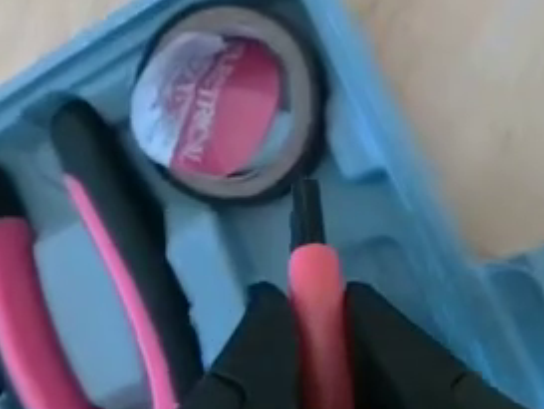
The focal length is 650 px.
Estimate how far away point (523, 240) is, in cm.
14.1
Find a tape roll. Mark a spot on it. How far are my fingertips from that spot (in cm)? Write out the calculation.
Where the fingertips would meet: at (320, 331), depth: about 10.9 cm
Tape roll: at (230, 78), depth: about 13.7 cm
Ahead = object depth - fingertip depth = 13.7 - 10.9 = 2.8 cm
Right of the fingertips: about -1.6 cm
Down from the fingertips: about -4.8 cm
Distance = sqrt(ahead^2 + right^2 + down^2) = sqrt(2.8^2 + (-1.6)^2 + (-4.8)^2) = 5.8 cm
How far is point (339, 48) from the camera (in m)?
0.131
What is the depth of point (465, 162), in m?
0.145
